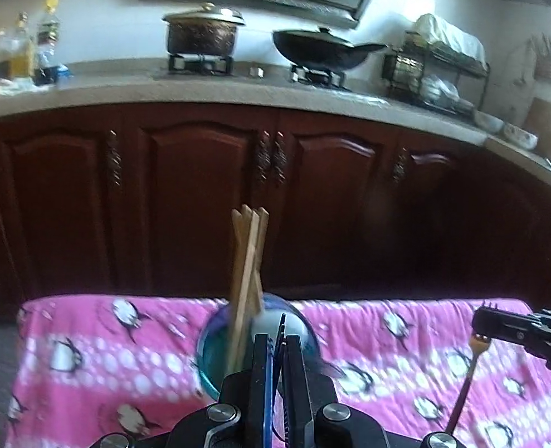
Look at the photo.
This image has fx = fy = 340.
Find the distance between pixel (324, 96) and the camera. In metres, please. Roughly 0.871 m
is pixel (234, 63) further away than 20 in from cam Yes
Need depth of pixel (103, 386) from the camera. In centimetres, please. Roughly 33.9 cm
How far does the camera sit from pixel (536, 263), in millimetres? Roughly 869 mm
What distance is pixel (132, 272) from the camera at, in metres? Roughly 1.001 m
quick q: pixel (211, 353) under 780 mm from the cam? Yes
